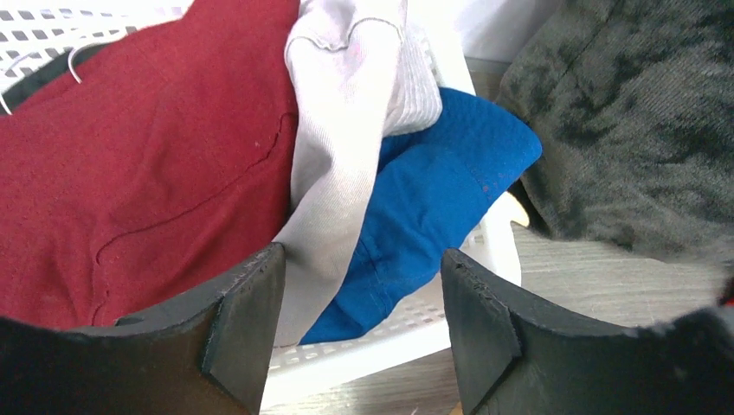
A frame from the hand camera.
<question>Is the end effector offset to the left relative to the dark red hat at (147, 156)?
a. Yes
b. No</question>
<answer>b</answer>
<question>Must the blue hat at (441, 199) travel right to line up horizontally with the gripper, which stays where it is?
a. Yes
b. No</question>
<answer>b</answer>
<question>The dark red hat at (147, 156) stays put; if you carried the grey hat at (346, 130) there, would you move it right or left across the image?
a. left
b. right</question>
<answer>a</answer>
